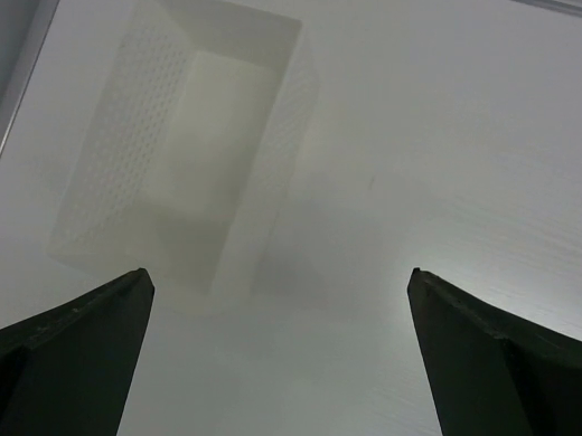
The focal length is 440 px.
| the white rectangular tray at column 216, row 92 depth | 38.5 cm |
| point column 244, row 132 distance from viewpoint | 37.6 cm |
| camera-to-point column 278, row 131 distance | 32.6 cm |
